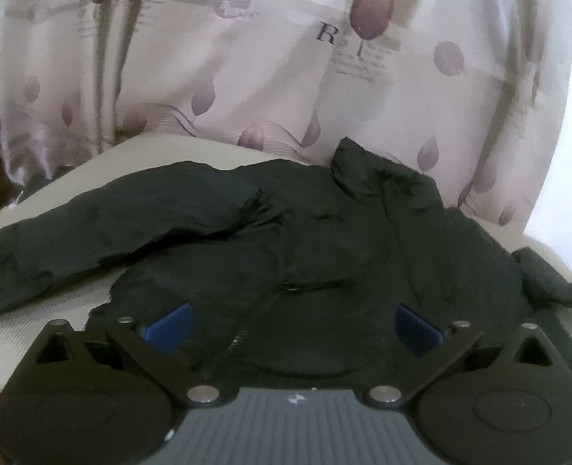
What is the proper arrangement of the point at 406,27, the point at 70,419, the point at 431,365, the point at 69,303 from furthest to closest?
the point at 406,27 → the point at 69,303 → the point at 431,365 → the point at 70,419

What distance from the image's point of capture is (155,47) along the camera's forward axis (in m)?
0.51

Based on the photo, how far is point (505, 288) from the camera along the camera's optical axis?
367 mm

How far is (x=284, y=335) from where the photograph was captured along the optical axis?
0.23 m

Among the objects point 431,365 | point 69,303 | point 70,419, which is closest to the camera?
point 70,419

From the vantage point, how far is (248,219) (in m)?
0.36

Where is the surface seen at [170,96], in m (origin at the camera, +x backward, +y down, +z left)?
(-0.603, -0.298, 0.253)

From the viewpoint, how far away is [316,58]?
0.56m

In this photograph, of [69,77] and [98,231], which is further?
[69,77]

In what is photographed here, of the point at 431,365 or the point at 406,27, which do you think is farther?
the point at 406,27

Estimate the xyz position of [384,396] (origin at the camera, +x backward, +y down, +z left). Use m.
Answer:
(-0.059, 0.036, -0.022)

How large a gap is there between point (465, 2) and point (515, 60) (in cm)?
17.1

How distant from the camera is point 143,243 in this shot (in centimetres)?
24.4

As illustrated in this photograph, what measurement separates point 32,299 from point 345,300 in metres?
0.29

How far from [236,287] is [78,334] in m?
0.19

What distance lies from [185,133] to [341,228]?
48.4 cm

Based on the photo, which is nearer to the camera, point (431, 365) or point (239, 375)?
point (431, 365)

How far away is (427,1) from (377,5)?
121mm

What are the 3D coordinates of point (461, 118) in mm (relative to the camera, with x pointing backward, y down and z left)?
(-574, -253, -384)

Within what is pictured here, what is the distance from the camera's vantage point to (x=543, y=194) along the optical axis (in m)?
0.63

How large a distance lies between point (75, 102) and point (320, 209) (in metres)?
0.72

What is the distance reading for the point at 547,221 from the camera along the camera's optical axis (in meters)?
0.66

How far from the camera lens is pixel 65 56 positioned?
0.55m
